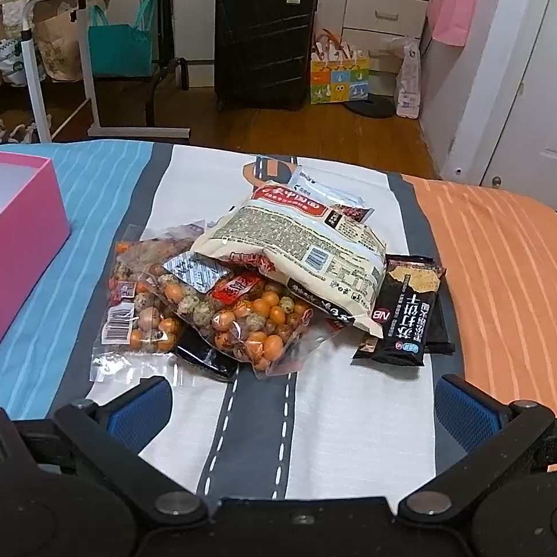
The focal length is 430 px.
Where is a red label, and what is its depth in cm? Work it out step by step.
Location: (276, 193)
Edge pixels: (258, 189), (327, 210)
Span in the image = sqrt((327 - 258)**2 + (210 - 189)**2) = 72 px
Real span ~ 7.5 cm
Distance = focal length * real span / span in the image = 430 * 7.5 / 72 = 44.8 cm
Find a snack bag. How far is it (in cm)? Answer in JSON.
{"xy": [301, 243], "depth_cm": 37.9}
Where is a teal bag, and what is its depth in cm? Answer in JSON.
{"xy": [121, 49], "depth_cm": 128.3}
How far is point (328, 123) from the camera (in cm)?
157.3
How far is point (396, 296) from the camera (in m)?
0.397
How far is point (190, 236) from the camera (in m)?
0.467
